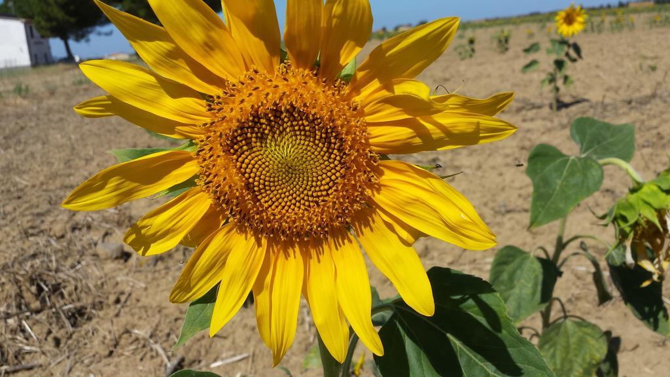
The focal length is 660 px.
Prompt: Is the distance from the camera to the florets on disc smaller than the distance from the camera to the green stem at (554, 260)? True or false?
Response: True

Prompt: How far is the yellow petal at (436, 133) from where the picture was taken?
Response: 14.5 inches

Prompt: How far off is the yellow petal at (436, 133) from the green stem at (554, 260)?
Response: 13.0 inches

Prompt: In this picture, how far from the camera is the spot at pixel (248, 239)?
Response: 15.8 inches

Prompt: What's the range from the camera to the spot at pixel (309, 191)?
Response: 15.8 inches

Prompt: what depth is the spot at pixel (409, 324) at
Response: 16.5 inches

